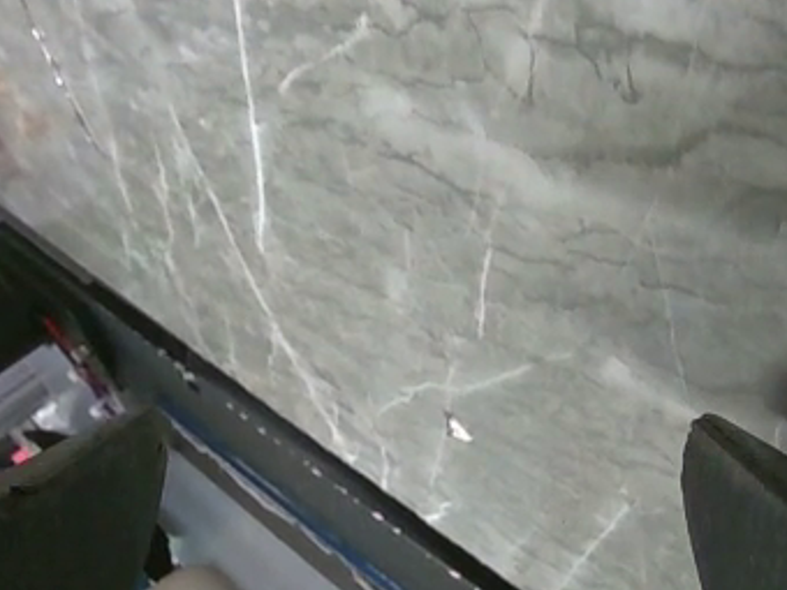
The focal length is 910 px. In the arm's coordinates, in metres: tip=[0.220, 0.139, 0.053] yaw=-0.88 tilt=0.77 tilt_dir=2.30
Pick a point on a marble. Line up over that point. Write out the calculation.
Marble: at (535, 119)
Where the gripper would land: (584, 287)
Error right in the picture ≈ -0.014 m
Error up in the picture ≈ 0.031 m
Picture right, in the arm's axes = (cos(yaw), sin(yaw)) = (cos(-0.88), sin(-0.88)) = (0.637, -0.771)
Picture up, in the arm's axes = (-sin(yaw), cos(yaw)) = (0.771, 0.637)
Move = error right * picture right + error up * picture up = -0.014 * (0.637, -0.771) + 0.031 * (0.771, 0.637) = (0.015, 0.031) m
Goal = tip + move = (0.220, 0.139) + (0.015, 0.031) = (0.235, 0.170) m
Length of the move = sqrt(0.015^2 + 0.031^2) = 0.034 m
Lined up to begin with (within 0.02 m)? 0.034 >= 0.02, so no
